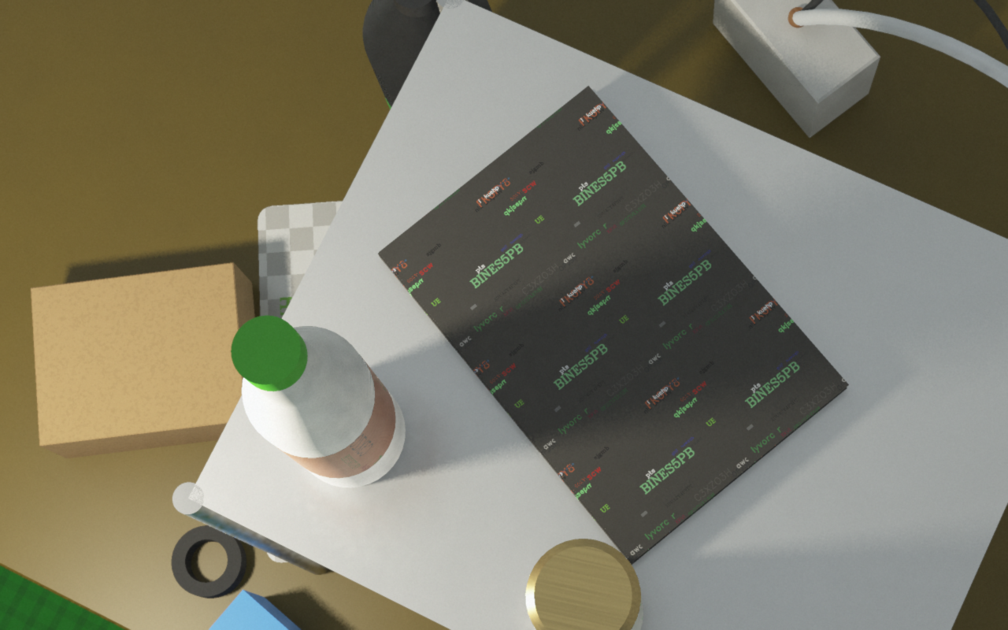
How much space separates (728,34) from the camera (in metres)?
1.488

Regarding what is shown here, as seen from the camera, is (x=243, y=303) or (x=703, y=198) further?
(x=243, y=303)

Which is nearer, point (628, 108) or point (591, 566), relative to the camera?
point (591, 566)

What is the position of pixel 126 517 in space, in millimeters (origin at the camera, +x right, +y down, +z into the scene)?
(-286, 154, 1463)

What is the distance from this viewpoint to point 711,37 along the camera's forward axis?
1507mm

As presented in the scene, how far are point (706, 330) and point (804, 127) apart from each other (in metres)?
0.486

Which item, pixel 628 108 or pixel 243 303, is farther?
pixel 243 303

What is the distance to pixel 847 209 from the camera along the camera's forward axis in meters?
1.049

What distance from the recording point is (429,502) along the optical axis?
103.3 centimetres

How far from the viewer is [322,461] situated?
937 millimetres

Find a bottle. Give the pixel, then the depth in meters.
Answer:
(317, 401), 0.873 meters

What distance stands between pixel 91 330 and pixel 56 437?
8.3 centimetres

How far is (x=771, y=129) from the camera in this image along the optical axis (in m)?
1.488

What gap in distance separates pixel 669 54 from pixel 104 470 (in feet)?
1.777

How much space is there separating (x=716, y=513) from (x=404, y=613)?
46.6 centimetres

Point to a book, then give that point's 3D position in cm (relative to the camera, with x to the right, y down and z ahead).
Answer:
(612,324), at (5.8, 0.5, 103.5)

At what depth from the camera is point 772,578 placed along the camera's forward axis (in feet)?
3.315

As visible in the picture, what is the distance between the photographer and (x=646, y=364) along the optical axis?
102.9 cm

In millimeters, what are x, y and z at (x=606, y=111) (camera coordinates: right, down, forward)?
(56, -112, 1060)
